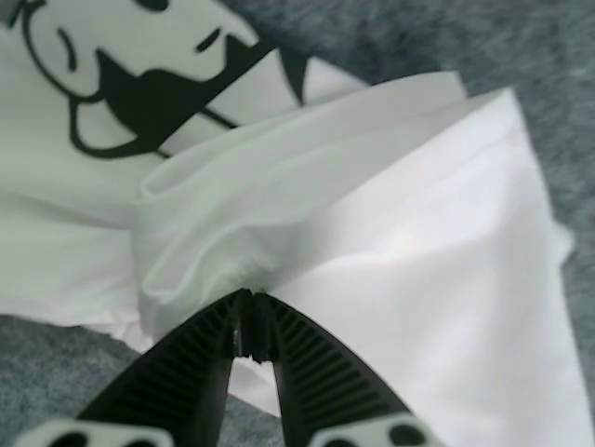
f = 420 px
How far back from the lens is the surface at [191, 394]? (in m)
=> 0.086 m
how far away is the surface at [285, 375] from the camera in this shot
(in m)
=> 0.093 m
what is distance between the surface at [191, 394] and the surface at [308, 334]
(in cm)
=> 3.1 cm
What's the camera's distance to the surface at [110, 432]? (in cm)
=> 7.3 cm
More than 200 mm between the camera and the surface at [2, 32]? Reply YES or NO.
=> NO
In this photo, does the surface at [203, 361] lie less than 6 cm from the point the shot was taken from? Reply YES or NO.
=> NO
